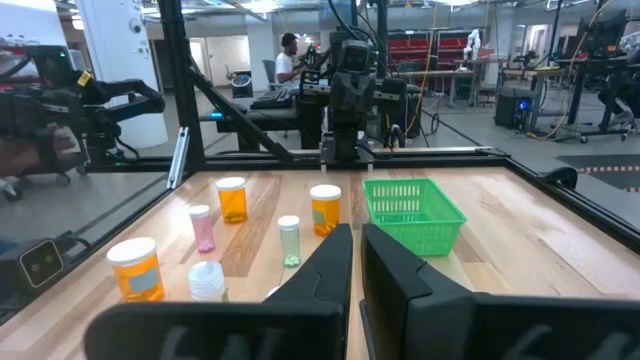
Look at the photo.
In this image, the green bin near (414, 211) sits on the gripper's right.
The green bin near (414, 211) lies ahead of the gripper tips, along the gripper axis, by 383 millimeters.
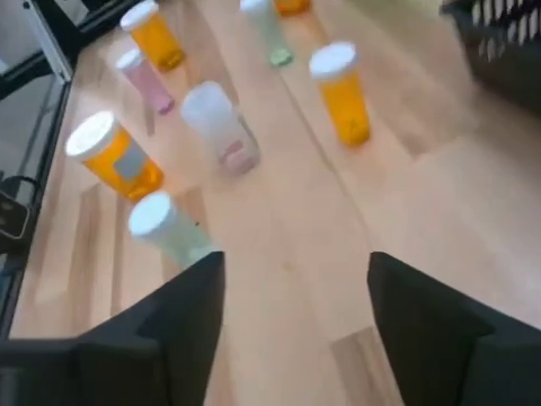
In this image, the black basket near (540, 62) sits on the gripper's right.
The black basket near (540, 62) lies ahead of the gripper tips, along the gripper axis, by 88 millimeters.
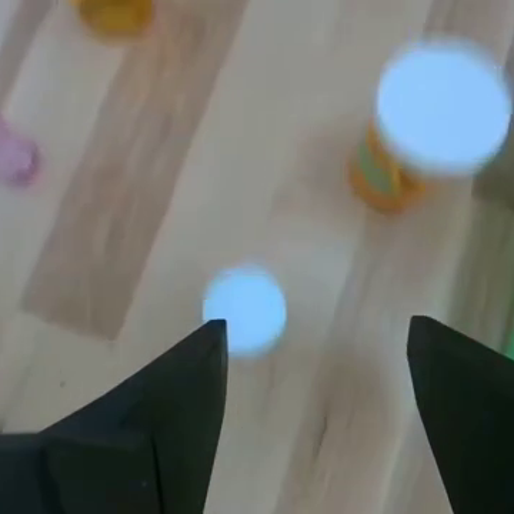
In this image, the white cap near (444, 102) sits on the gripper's right.
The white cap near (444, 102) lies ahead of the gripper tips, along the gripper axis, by 55 millimeters.
